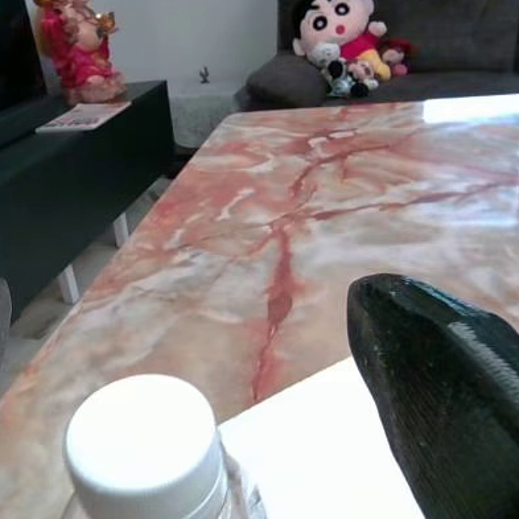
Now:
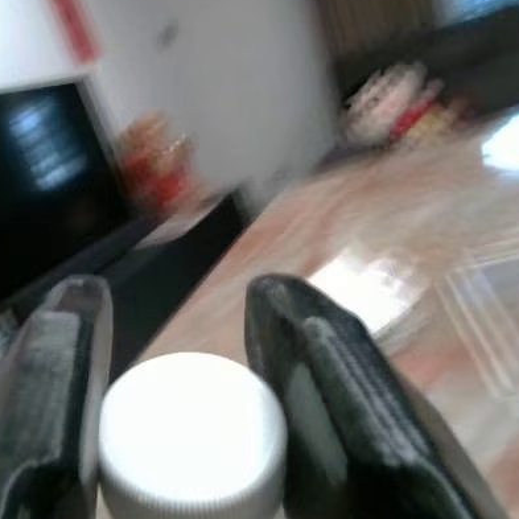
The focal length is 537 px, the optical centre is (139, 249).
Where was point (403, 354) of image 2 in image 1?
out of view
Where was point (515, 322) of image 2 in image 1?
out of view
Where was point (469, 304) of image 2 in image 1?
out of view
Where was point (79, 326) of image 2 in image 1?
on the gripper
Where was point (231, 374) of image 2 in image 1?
on the gripper
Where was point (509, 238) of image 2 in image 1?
out of view
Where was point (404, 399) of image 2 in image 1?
on the gripper
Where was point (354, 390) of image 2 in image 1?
on the gripper
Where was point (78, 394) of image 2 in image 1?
on the gripper
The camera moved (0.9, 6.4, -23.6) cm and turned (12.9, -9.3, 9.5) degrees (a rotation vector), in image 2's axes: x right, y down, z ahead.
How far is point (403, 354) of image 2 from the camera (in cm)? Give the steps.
In image 1: out of view, so can't triangulate
Estimated depth ≈ 34.7 cm
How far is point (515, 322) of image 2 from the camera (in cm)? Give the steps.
In image 1: out of view, so can't triangulate
Estimated depth ≈ 33.0 cm
